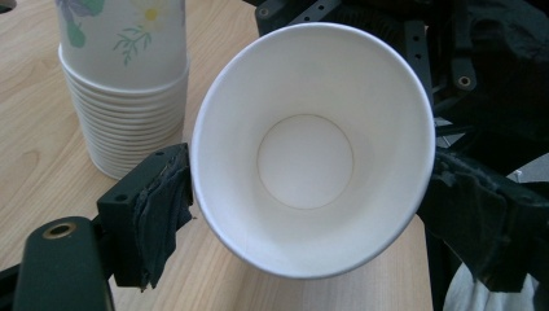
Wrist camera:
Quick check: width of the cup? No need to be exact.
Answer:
7 cm
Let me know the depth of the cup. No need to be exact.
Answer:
13 cm
